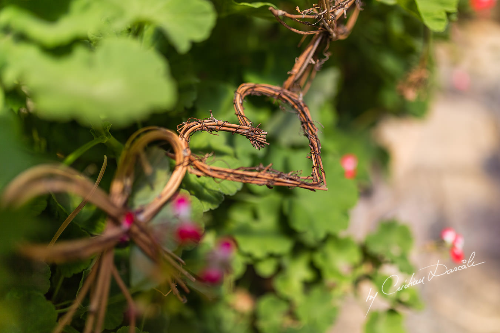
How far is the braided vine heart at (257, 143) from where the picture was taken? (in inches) Around 8.8in.
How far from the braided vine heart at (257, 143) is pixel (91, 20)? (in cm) Estimated: 10.7cm.
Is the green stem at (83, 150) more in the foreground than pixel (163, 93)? no
